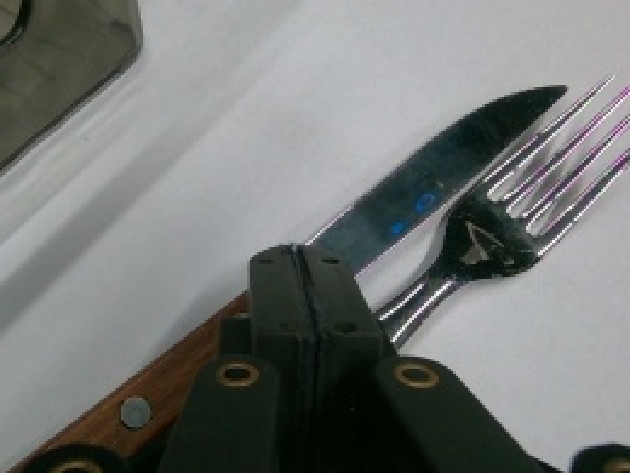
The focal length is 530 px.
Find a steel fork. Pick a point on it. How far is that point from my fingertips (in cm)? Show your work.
Where the fingertips would meet: at (291, 291), depth ≈ 11.4 cm
Steel fork: at (512, 197), depth ≈ 13.8 cm
Ahead = object depth − fingertip depth = 13.8 − 11.4 = 2.4 cm
Right of the fingertips ≈ 6.0 cm
Down from the fingertips ≈ -2.3 cm
Straight-line distance = √(ahead² + right² + down²) = √(2.4² + 6.0² + (-2.3)²) = 6.9 cm
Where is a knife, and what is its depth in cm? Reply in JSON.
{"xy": [413, 190], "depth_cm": 13.5}
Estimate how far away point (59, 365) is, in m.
0.12
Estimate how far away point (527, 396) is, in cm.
11.6
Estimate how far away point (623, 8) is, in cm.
17.3
